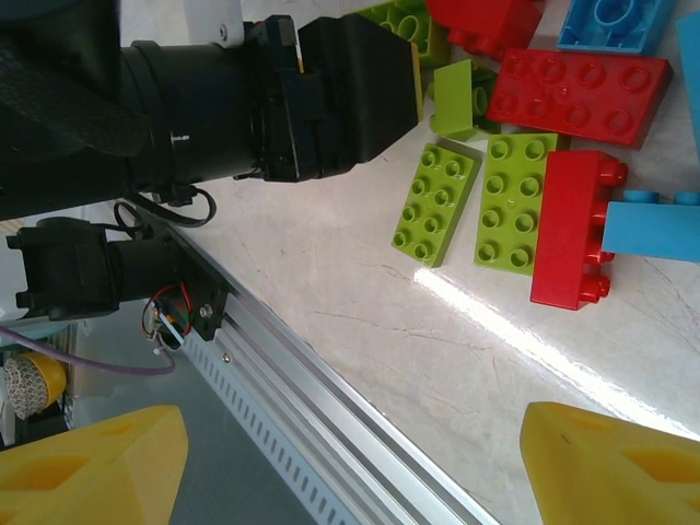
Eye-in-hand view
Input: From which side should air be blown at the light blue brick at [598, 26] to move it away from the photo's middle, left or right?
Output: Left.
Input: On which side should I place a label so it sits over the light blue brick at [598, 26], right or left?
Output: Right.
Input: To drop the red block at [598, 97] out of the shot soonest, which way should the camera pan, right or left?
Output: Left.
Input: To swap the red block at [598, 97] and the lime green studded brick at [445, 174], which way should someone at the camera slide the red block at [598, 97], left or right?
Output: Left.
